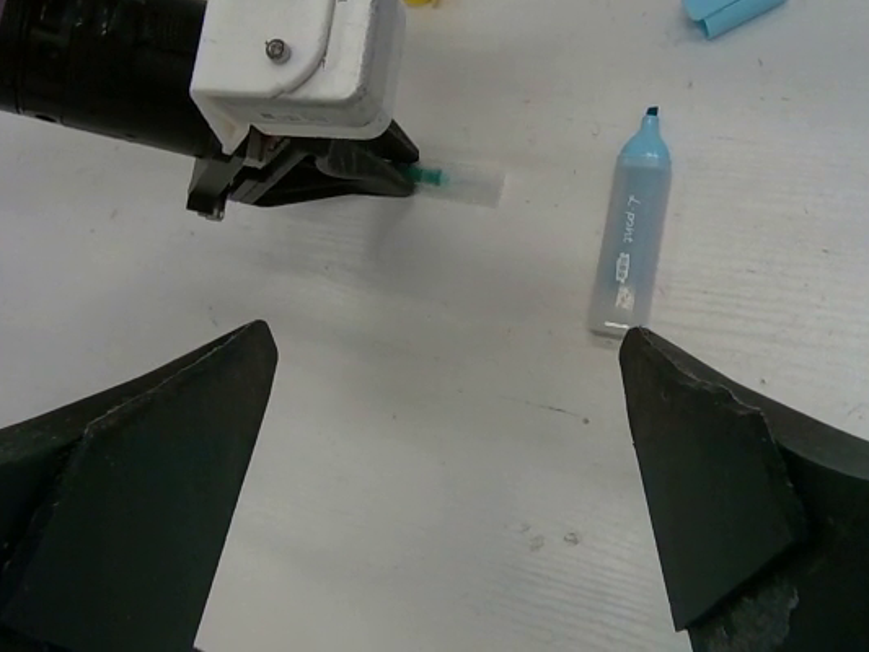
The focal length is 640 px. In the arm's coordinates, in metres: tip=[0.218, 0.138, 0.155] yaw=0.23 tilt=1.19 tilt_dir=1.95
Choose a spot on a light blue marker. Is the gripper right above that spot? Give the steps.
Light blue marker: pixel (633, 237)
Spot straight below the gripper: (572, 391)
Offset right in the picture ≈ 0.031 m
Offset up in the picture ≈ 0.062 m
Picture right, in the arm's axes = (cos(yaw), sin(yaw)) = (cos(0.23), sin(0.23)) = (0.974, 0.228)
Picture up, in the arm's axes = (-sin(yaw), cos(yaw)) = (-0.228, 0.974)
Move = offset right × picture right + offset up × picture up = 0.031 × (0.974, 0.228) + 0.062 × (-0.228, 0.974) = (0.016, 0.067) m
New position = tip + move = (0.218, 0.138) + (0.016, 0.067) = (0.234, 0.205) m
Length of the move = √(0.016² + 0.067²) = 0.069 m
Lined up (within 0.02 m)? 0.069 ≥ 0.02, so no
